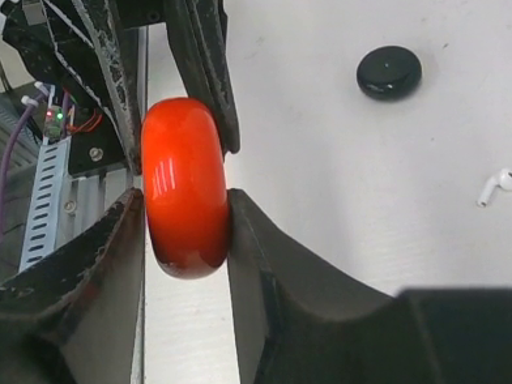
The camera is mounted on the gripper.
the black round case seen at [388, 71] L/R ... Right.
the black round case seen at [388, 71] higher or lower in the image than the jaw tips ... Higher.
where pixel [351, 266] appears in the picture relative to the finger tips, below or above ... Below.
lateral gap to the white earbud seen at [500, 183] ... Right by 0.206 metres.
